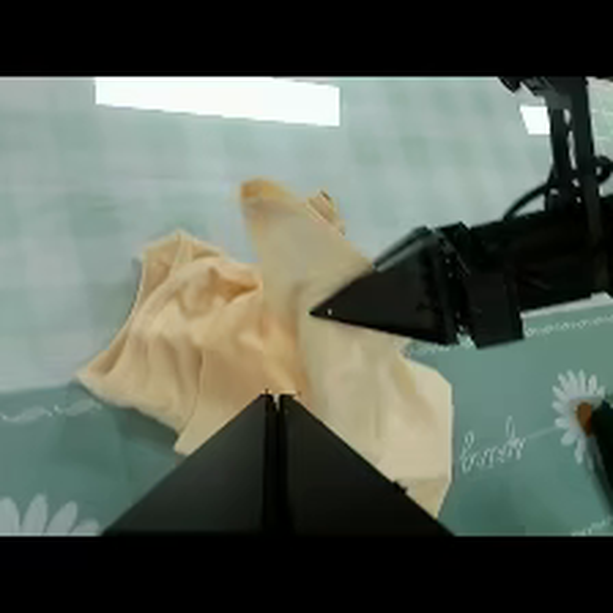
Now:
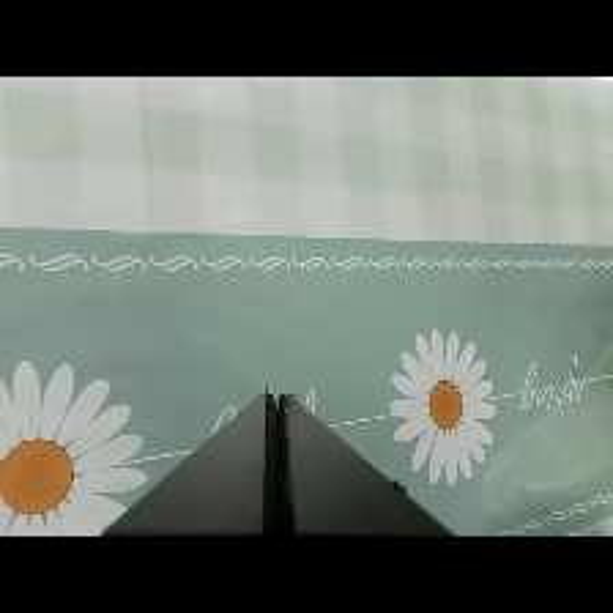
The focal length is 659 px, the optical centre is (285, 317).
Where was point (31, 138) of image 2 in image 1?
out of view
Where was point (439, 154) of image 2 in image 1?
hidden
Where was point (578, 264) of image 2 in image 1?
hidden
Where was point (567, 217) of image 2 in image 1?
hidden
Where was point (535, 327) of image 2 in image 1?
[465, 401]
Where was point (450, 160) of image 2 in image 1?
hidden
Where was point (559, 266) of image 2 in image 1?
hidden
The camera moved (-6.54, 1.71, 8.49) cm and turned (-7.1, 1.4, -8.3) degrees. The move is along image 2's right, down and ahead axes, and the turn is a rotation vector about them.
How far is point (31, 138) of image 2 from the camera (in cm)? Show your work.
Same point in image 1: out of view, so can't triangulate
Depth: about 35.1 cm
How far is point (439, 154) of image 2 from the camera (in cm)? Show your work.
Same point in image 1: hidden, so can't triangulate
Depth: about 53.3 cm
